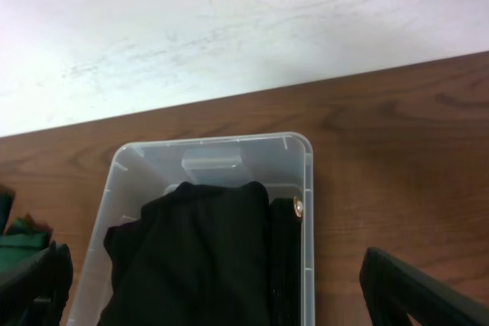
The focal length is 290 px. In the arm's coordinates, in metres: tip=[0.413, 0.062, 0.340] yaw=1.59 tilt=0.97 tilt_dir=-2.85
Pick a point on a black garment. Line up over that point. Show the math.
Black garment: at (186, 254)
Going straight down, the gripper lands at: (300, 301)
Error right in the image ≈ -0.120 m
Error up in the image ≈ 0.051 m
Image right, in the arm's axes = (cos(yaw), sin(yaw)) = (cos(1.59), sin(1.59)) = (-0.019, 1.000)
Image up, in the arm's axes = (-sin(yaw), cos(yaw)) = (-1.000, -0.019)
Move = error right · image right + error up · image up = -0.120 · (-0.019, 1.000) + 0.051 · (-1.000, -0.019) = (-0.049, -0.121) m
Target = tip + move = (0.413, 0.062) + (-0.049, -0.121) = (0.364, -0.059) m
Length of the move = √((-0.049)² + (-0.121)²) = 0.131 m
Lined up already (within 0.02 m)? 0.131 ≥ 0.02, so no
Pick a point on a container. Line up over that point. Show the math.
Container: at (267, 158)
Going straight down, the gripper lands at: (300, 301)
Error right in the image ≈ -0.026 m
Error up in the image ≈ 0.178 m
Image right, in the arm's axes = (cos(yaw), sin(yaw)) = (cos(1.59), sin(1.59)) = (-0.019, 1.000)
Image up, in the arm's axes = (-sin(yaw), cos(yaw)) = (-1.000, -0.019)
Move = error right · image right + error up · image up = -0.026 · (-0.019, 1.000) + 0.178 · (-1.000, -0.019) = (-0.178, -0.029) m
Target = tip + move = (0.413, 0.062) + (-0.178, -0.029) = (0.235, 0.033) m
Length of the move = √((-0.178)² + (-0.029)²) = 0.180 m
Lined up already (within 0.02 m)? 0.180 ≥ 0.02, so no
